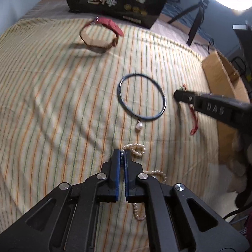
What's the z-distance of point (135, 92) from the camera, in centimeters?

Somewhere near 15.2 cm.

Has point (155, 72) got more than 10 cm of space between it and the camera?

Yes

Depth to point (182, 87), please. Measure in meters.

Approximately 0.184 m.

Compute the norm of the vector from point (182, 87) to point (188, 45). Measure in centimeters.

About 23.0 cm.

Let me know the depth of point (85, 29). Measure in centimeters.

Around 15.9 cm.

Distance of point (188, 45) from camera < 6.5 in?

No

